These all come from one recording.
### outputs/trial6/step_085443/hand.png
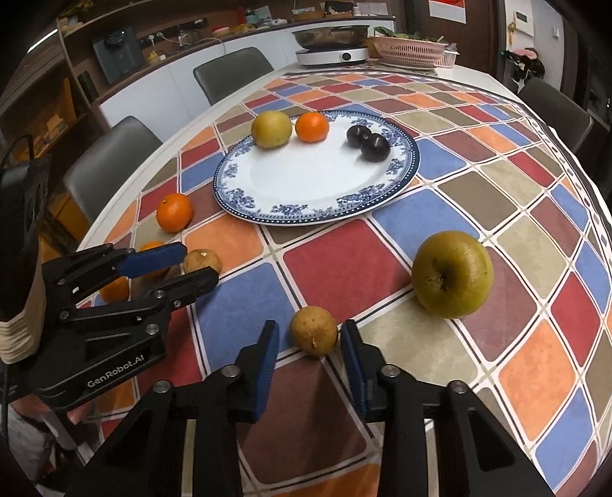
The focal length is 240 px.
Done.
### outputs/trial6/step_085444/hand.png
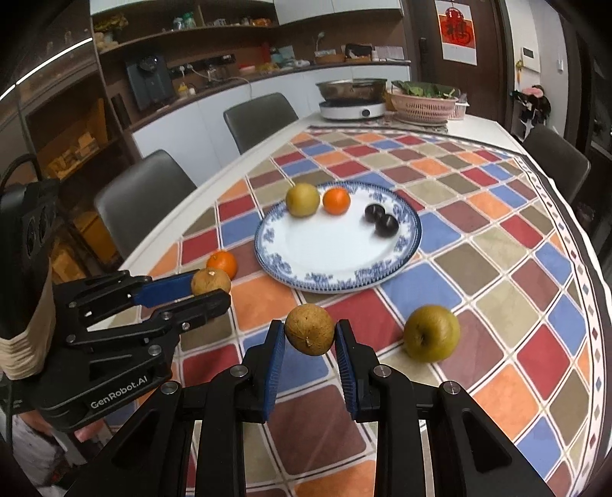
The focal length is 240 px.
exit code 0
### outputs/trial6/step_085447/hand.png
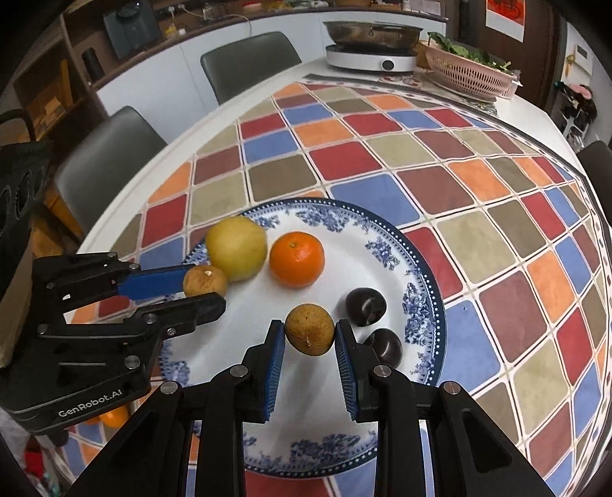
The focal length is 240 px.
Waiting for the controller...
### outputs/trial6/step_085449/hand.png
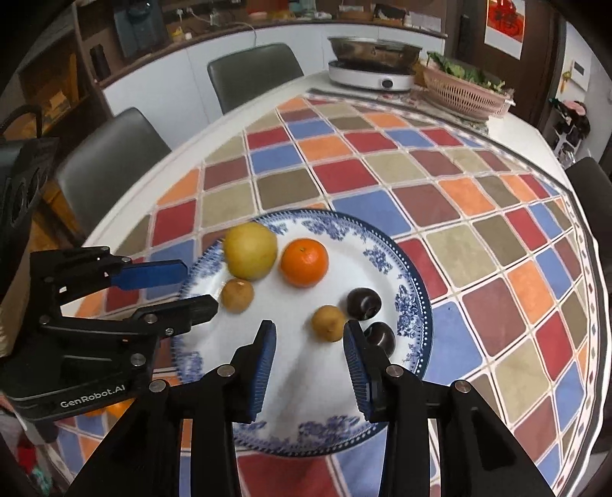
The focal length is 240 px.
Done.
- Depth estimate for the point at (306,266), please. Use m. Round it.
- approximately 0.18 metres
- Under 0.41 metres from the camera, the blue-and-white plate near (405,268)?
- yes
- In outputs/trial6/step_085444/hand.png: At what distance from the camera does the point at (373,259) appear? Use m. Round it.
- approximately 0.26 metres
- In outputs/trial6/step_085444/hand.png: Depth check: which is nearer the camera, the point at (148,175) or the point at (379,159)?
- the point at (379,159)
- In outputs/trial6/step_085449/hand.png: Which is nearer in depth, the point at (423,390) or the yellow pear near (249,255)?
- the point at (423,390)
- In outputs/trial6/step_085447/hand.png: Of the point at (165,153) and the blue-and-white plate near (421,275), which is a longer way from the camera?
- the point at (165,153)
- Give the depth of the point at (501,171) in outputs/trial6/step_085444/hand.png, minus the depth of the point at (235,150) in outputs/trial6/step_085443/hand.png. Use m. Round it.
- 0.11 metres
